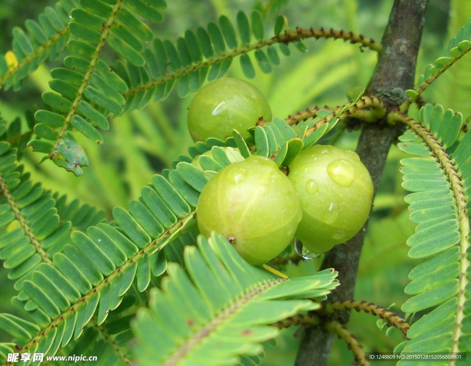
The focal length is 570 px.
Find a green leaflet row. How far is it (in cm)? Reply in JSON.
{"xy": [220, 307], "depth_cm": 11.7}
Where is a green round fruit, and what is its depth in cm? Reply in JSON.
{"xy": [251, 208], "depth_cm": 13.0}
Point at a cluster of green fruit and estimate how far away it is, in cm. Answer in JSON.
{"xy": [272, 193], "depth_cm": 13.1}
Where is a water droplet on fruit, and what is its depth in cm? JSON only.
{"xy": [341, 172], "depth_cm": 14.3}
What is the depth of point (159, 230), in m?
0.15
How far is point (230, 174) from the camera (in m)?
0.13
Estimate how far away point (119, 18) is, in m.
0.17
